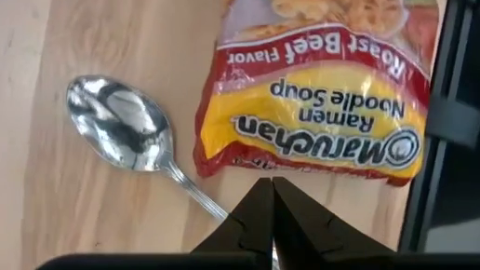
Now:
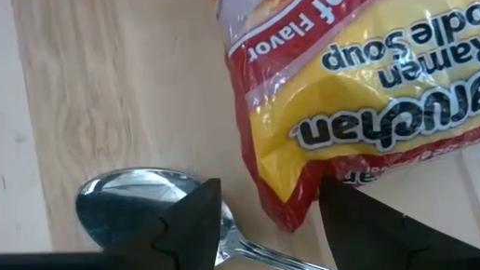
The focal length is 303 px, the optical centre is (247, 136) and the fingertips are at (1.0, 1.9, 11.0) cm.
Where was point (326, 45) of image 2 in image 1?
[279, 76]
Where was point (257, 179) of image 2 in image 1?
[198, 135]
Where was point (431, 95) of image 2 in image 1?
[322, 136]
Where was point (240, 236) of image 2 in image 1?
[171, 159]
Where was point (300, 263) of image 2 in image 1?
[205, 196]
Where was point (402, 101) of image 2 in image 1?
[304, 131]
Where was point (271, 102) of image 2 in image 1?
[228, 95]
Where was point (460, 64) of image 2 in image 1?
[348, 126]
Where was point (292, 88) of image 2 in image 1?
[246, 93]
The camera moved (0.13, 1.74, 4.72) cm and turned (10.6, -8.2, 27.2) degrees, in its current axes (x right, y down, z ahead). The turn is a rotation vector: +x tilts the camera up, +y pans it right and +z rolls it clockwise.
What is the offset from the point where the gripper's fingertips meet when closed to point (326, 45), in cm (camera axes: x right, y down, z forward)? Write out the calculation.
Same point in image 1: (279, 76)
Lens distortion: small
Corrected for the turn = (279, 76) rotated by (-10.6, 8.2, -27.2) degrees = (303, 112)
Parallax in y = 112 - 45 = 67 px
Pixels from centre = 112 - 136 = -24 px
Depth = (focal length · move down - pixels from centre · move ahead) / parallax = (303 · 1.74 - (-24) · 4.72) / 67 = (527.22 - (-113.28)) / 67 = 640.5 / 67 = 9.6 cm
Right of the camera = (x - centre x) · depth / focal length = (326 - 247) · 9.6 / 303 = 2.5 cm
Down from the camera = (y - centre y) · depth / focal length = (45 - 136) · 9.6 / 303 = -2.9 cm
From the fingertips = (right, down, depth) - fingertips = (2.5, -2.9, 9.6) - (1.0, 1.9, 11.0) = (1.5, -4.8, -1.4) cm
Would the fingertips close on that exact spot? no
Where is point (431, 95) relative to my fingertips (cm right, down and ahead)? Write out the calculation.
Same point in image 1: (322, 136)
Lens distortion: small
Corrected for the turn = (322, 136) rotated by (-10.6, 8.2, -27.2) degrees = (374, 145)
Parallax in x = 374 - 431 = -57 px
Pixels from centre = 374 - 247 = 127 px
Depth = (focal length · move right - pixels from centre · move ahead) / parallax = (303 · 0.13 - 127 · 4.72) / (-57) = (39.39 - 599.44) / (-57) = -560.05 / (-57) = 9.8 cm
Right of the camera = (x - centre x) · depth / focal length = (431 - 247) · 9.8 / 303 = 6.0 cm
Down from the camera = (y - centre y) · depth / focal length = (95 - 136) · 9.8 / 303 = -1.3 cm
From the fingertips = (right, down, depth) - fingertips = (6.0, -1.3, 9.8) - (1.0, 1.9, 11.0) = (5.0, -3.2, -1.2) cm
Would the fingertips close on that exact spot? no
